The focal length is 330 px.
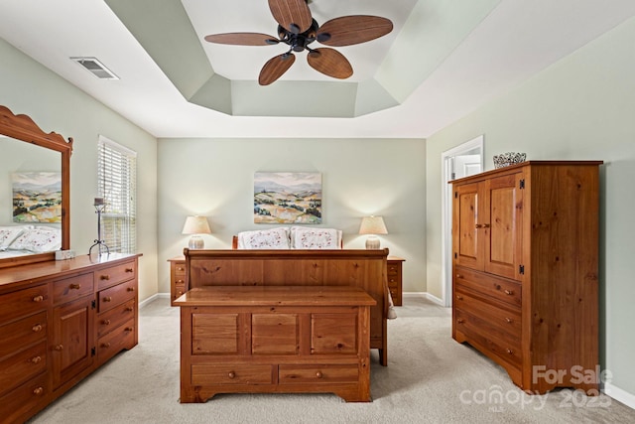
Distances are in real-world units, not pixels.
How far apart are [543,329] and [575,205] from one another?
2.96 ft

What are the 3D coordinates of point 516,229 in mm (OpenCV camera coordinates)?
(1470, 132, 2426)

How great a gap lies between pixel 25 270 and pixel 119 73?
67.8 inches

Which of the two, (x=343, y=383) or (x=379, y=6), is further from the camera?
(x=379, y=6)

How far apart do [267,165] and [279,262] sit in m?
2.78

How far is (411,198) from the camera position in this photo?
5195mm

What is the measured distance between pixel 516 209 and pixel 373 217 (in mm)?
2589

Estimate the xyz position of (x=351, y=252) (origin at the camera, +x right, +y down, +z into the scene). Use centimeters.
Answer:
(28, 33, 266)

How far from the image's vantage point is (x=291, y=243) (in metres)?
4.92

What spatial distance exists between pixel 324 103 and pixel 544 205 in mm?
2666

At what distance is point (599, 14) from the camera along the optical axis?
2.04m

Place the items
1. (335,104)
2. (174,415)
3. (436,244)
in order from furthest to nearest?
(436,244), (335,104), (174,415)

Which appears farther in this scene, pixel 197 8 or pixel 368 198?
pixel 368 198

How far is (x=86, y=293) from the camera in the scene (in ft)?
8.08

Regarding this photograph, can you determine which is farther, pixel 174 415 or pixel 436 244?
pixel 436 244

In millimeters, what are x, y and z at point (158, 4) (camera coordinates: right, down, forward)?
(-1140, -1485, 2350)

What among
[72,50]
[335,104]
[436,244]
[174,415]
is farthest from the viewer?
[436,244]

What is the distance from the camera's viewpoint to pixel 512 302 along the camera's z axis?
2.48 meters

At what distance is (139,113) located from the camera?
12.8 ft

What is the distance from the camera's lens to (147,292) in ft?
15.4

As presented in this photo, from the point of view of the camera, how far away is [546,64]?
8.78ft

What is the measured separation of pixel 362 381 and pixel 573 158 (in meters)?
2.31

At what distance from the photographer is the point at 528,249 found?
90.7 inches
